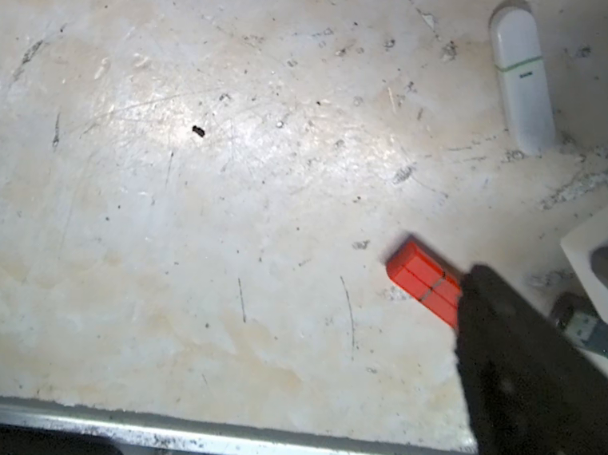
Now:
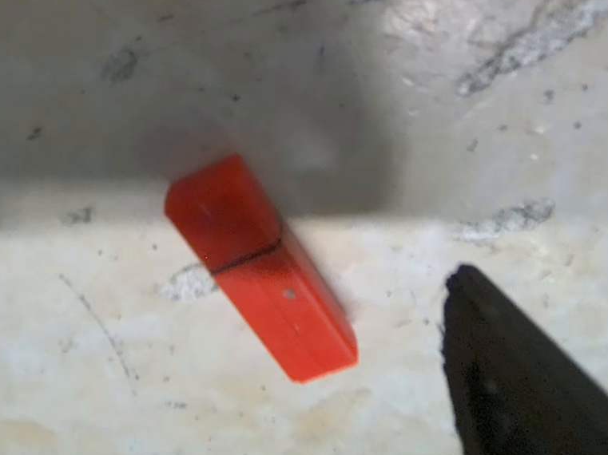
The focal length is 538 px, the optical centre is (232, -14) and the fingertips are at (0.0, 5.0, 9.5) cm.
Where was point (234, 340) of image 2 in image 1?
[413, 330]
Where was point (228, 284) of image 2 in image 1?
[416, 296]
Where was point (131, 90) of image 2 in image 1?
[404, 185]
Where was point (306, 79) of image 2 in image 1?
[477, 192]
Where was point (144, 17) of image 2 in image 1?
[420, 154]
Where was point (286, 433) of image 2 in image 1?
[423, 400]
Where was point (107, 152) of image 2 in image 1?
[384, 214]
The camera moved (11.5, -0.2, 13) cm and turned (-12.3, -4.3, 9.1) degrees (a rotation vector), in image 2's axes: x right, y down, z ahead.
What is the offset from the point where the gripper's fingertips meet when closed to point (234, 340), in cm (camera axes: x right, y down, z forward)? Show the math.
In image 1: (413, 330)
Lens distortion: small
With the camera's turn undone = (413, 330) rotated by (12.3, 4.3, -9.1) degrees = (479, 161)
Parallax in x = 479 - 234 = 245 px
Pixels from centre = 479 - 232 = 247 px
Depth = (focal length * move right - pixels from centre * move ahead) / parallax = (538 * 11.5 - 247 * 13) / 245 = (6187 - 3211) / 245 = 2976 / 245 = 12.1 cm
Right of the camera ≈ 0.1 cm
Down from the camera ≈ 7.4 cm
From the fingertips = (right, down, depth) - fingertips = (0.1, 7.4, 12.1) - (0.0, 5.0, 9.5) = (0.1, 2.4, 2.6) cm
Would closing now pinch that exact spot? no
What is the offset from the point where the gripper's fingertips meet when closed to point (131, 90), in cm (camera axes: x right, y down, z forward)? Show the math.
In image 1: (404, 185)
Lens distortion: small
With the camera's turn undone = (404, 185) rotated by (12.3, 4.3, -9.1) degrees = (460, 34)
Parallax in x = 460 - 131 = 329 px
Pixels from centre = 460 - 232 = 228 px
Depth = (focal length * move right - pixels from centre * move ahead) / parallax = (538 * 11.5 - 228 * 13) / 329 = (6187 - 2964) / 329 = 3223 / 329 = 9.8 cm
Right of the camera = (x - centre x) * depth / focal length = (131 - 232) * 9.8 / 538 = -1.8 cm
Down from the camera = (y - centre y) * depth / focal length = (90 - (-14)) * 9.8 / 538 = 1.9 cm
From the fingertips = (right, down, depth) - fingertips = (-1.8, 1.9, 9.8) - (0.0, 5.0, 9.5) = (-1.8, -3.1, 0.3) cm
Would closing now pinch that exact spot? no
